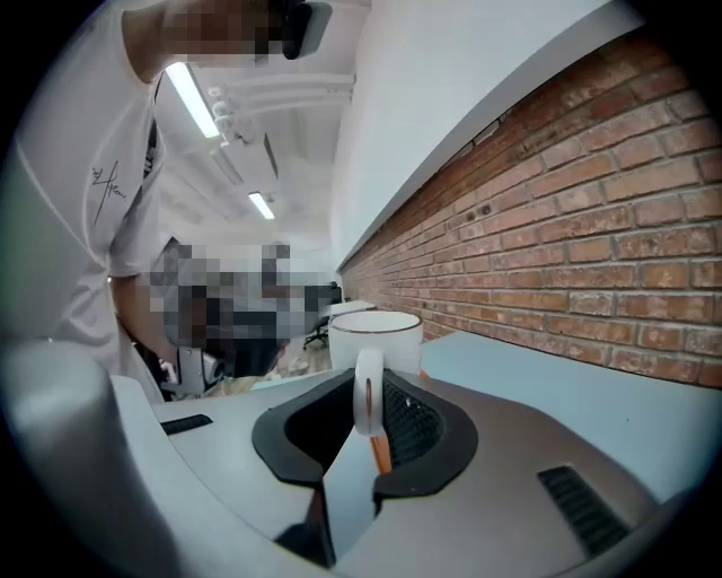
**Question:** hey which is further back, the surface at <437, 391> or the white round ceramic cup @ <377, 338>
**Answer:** The white round ceramic cup @ <377, 338>.

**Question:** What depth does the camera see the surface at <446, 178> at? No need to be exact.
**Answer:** 59 cm.

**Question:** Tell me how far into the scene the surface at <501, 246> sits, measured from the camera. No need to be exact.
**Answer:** 44 cm.

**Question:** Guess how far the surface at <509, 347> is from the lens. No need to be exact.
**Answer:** 42 cm.

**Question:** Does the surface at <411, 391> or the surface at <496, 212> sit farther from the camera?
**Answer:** The surface at <496, 212>.

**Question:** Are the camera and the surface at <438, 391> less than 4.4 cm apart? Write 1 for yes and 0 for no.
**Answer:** 0

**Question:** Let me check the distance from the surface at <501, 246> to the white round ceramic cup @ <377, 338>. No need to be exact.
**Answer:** 54 cm.

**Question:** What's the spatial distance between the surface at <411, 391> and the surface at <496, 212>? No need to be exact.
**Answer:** 58 cm.

